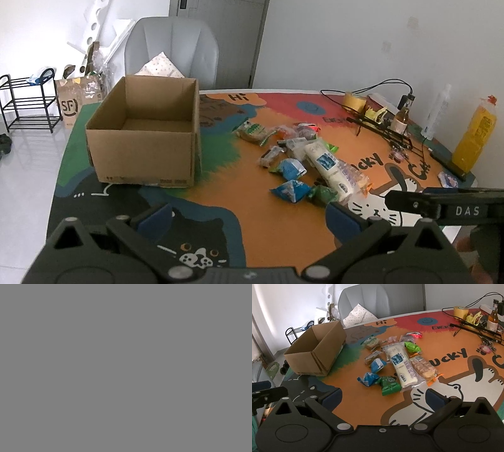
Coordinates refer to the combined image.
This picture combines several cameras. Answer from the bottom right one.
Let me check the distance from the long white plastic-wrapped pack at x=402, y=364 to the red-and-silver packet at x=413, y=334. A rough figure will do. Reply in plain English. My estimate is 183 mm.
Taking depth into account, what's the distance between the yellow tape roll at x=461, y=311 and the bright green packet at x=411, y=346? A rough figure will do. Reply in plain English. I'd say 355 mm.
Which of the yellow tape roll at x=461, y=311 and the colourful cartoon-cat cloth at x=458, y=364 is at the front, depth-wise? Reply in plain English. The colourful cartoon-cat cloth.
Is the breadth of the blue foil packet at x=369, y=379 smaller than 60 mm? yes
